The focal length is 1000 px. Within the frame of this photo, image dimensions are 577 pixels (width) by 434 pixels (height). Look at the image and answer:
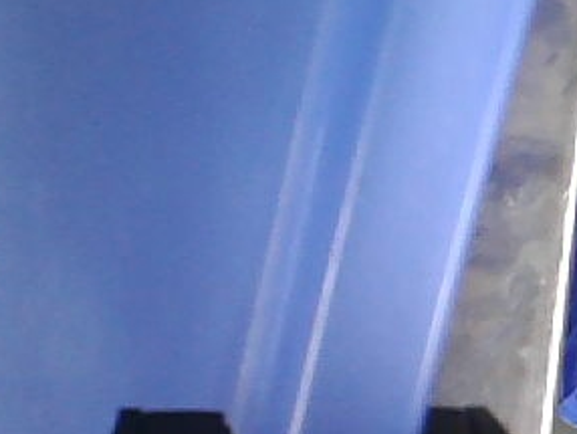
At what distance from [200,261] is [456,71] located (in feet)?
0.286

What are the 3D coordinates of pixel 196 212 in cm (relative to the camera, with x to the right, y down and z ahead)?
(-1.7, -0.1, 18.5)

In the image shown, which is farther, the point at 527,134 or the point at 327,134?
the point at 527,134

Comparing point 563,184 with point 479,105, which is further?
point 563,184

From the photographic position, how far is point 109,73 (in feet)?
0.633

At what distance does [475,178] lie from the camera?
0.344ft

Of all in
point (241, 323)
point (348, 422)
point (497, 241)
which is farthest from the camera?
point (497, 241)

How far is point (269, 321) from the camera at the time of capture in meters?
0.174

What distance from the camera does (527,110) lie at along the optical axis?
0.799ft

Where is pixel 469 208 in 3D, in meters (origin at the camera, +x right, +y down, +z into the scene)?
(0.019, -0.001, 0.104)

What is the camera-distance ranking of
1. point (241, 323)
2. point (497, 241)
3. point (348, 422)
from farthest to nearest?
1. point (497, 241)
2. point (241, 323)
3. point (348, 422)

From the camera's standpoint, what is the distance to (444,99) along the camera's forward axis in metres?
0.105

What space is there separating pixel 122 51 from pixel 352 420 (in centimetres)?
11.4

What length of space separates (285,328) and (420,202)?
67mm

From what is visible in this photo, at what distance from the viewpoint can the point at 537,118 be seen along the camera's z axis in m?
0.244

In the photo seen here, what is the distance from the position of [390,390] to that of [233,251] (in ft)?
0.274

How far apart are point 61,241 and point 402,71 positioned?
98mm

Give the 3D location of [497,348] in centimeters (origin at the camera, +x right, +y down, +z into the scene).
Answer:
(4.9, 3.1, 23.2)

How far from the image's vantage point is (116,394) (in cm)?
18.1

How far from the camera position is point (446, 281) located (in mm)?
105

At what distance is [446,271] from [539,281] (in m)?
0.137

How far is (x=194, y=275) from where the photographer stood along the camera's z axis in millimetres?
182

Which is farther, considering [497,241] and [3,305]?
[497,241]
